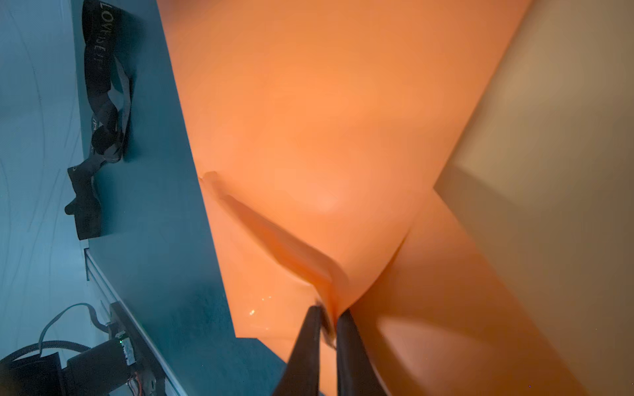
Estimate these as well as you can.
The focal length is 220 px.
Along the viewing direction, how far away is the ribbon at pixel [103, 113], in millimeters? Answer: 301 mm, roughly.
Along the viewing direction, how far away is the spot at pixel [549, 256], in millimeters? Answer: 70 mm, roughly.
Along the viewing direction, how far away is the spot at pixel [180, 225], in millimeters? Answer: 225 mm, roughly.
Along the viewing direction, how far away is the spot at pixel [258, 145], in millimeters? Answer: 110 mm, roughly.
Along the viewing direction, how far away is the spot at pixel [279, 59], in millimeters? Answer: 95 mm, roughly.
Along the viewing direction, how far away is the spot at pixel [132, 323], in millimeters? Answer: 341 mm, roughly.
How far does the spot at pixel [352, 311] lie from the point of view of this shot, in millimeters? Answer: It's about 107 mm away.
